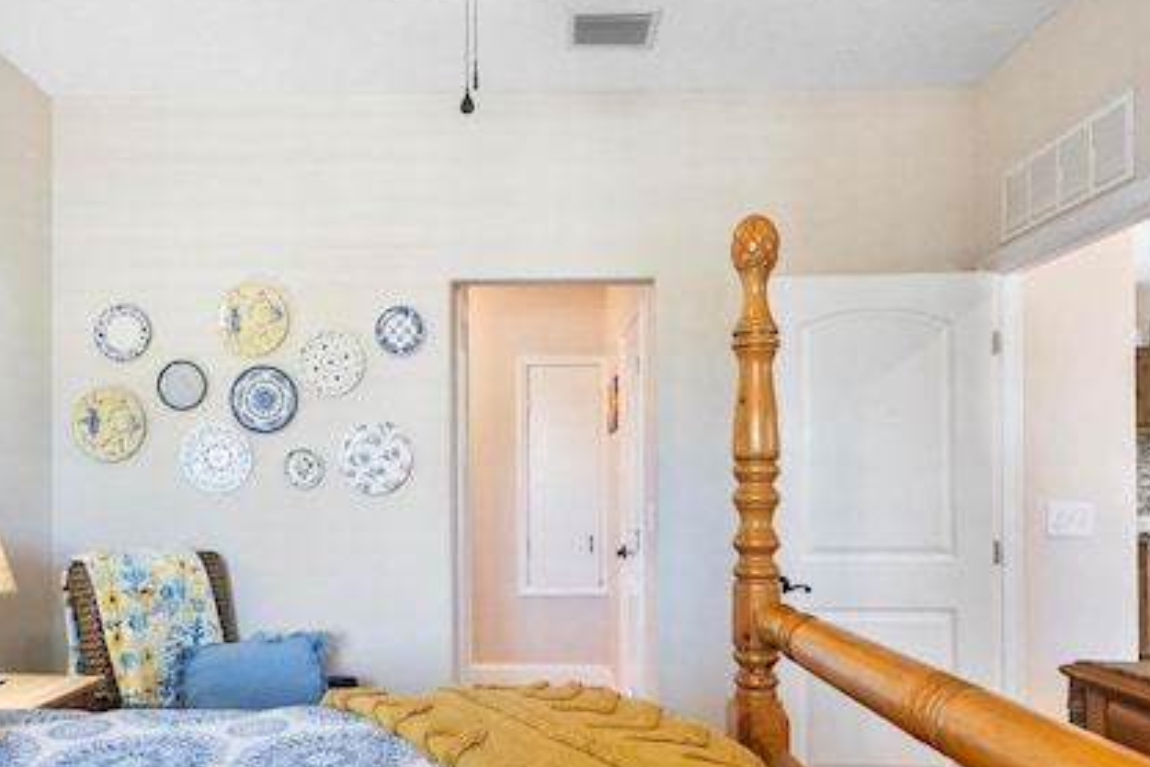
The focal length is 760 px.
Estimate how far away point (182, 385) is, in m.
2.969
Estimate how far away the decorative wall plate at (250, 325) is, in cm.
295.9
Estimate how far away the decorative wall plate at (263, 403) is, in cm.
295.7
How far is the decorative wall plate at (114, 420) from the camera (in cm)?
297.1
